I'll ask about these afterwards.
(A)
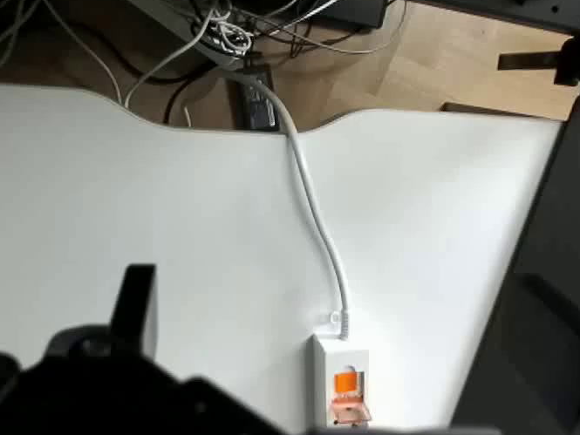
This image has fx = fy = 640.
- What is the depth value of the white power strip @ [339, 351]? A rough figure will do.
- 64 cm
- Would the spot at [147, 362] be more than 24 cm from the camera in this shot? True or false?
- false
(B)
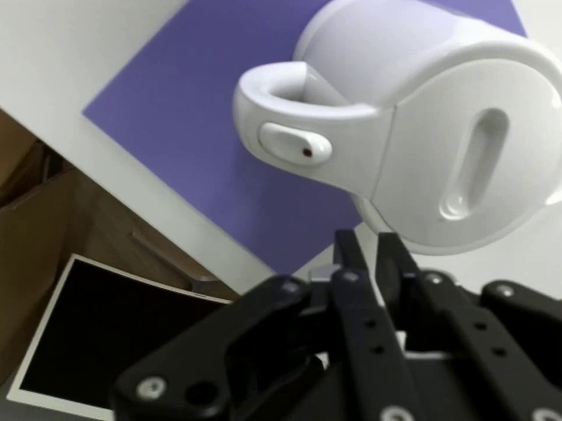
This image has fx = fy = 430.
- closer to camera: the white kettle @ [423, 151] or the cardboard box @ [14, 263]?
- the white kettle
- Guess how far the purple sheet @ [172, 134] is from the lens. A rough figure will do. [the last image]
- 38 cm
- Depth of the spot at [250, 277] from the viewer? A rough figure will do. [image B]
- 47 cm
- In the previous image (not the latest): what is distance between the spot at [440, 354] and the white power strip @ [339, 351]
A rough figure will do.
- 12 cm
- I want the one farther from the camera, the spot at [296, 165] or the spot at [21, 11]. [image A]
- the spot at [21, 11]
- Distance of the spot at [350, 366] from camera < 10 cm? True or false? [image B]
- true
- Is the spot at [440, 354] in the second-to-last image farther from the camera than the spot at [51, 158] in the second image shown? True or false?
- false
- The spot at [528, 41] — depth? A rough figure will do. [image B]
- 19 cm
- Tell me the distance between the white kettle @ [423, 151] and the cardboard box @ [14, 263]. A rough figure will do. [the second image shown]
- 81 cm
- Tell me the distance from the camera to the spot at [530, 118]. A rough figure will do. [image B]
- 20 cm
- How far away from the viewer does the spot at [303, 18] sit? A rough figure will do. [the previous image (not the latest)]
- 130 cm
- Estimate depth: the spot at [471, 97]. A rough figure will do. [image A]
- 148 cm
